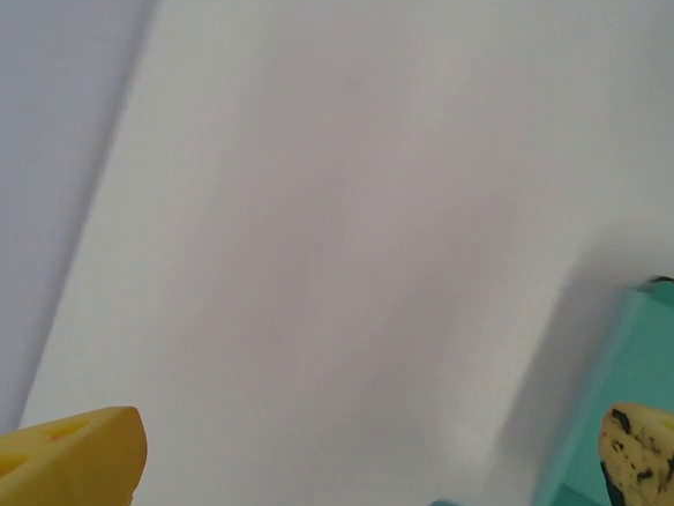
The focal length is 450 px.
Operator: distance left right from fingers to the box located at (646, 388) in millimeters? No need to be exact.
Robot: 126 millimetres right
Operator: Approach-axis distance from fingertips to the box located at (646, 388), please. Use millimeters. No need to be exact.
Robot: ~92 millimetres
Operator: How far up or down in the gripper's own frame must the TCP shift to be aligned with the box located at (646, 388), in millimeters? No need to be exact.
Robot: 71 millimetres down
